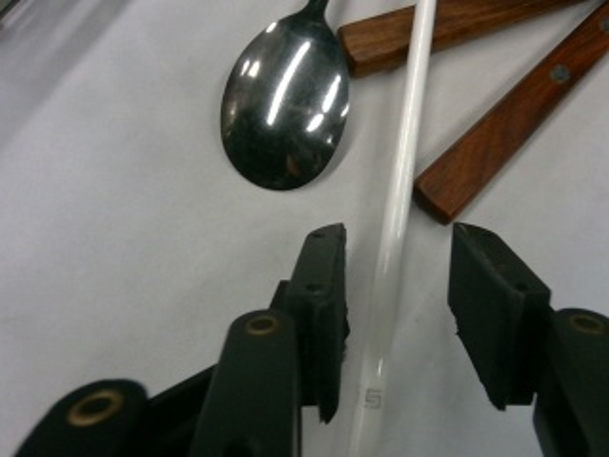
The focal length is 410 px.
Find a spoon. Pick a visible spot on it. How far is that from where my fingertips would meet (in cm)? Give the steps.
Where the fingertips would meet: pixel (400, 256), depth ~ 11.4 cm
Spoon: pixel (286, 98), depth ~ 12.0 cm
Ahead = object depth - fingertip depth = 12.0 - 11.4 = 0.6 cm
Right of the fingertips ~ -3.3 cm
Down from the fingertips ~ -4.6 cm
Straight-line distance = sqrt(ahead**2 + right**2 + down**2) = sqrt(0.6**2 + (-3.3)**2 + (-4.6)**2) = 5.7 cm
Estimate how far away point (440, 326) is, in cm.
12.4
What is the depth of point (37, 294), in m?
0.12
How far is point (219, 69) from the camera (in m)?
0.13
